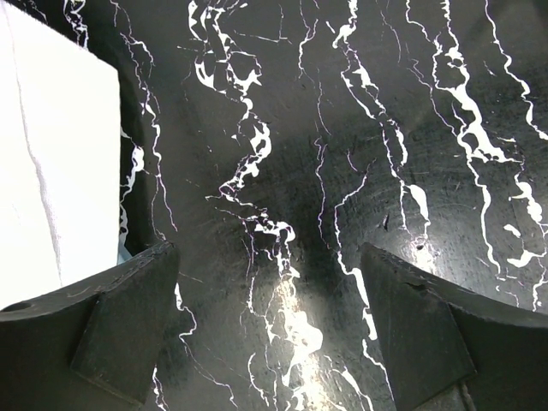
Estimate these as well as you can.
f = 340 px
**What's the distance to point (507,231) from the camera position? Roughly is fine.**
23 cm or so.

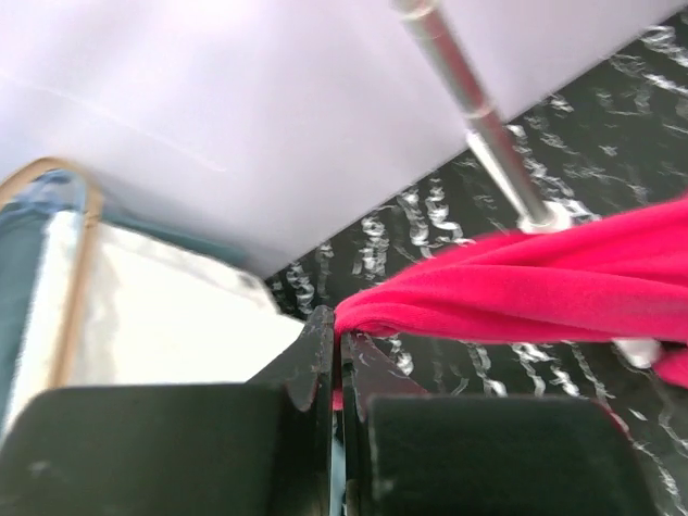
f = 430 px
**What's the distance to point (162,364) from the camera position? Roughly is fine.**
47 cm or so.

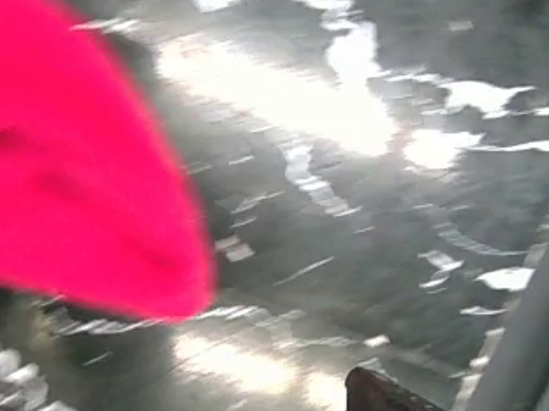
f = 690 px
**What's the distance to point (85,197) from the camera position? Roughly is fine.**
18 cm or so.

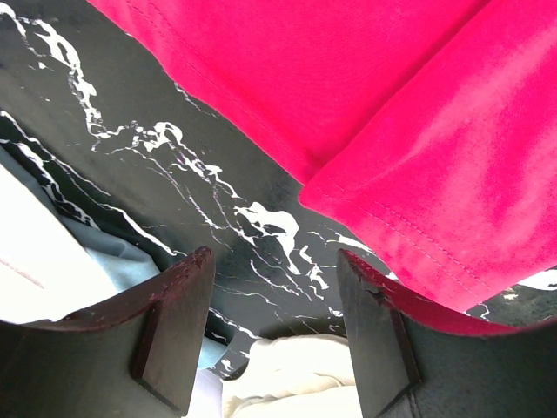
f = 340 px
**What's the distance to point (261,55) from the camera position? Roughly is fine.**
14 cm or so.

